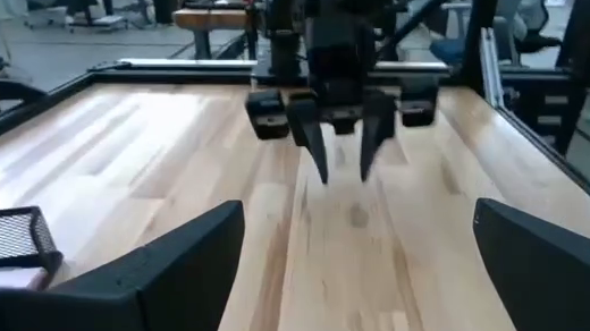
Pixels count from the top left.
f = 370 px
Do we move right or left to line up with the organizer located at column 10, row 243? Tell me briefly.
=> Going by the photo, left.
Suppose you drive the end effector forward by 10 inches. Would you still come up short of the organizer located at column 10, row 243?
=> No
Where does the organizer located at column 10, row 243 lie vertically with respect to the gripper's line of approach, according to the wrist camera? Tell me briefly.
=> Jog 4.0 inches down.
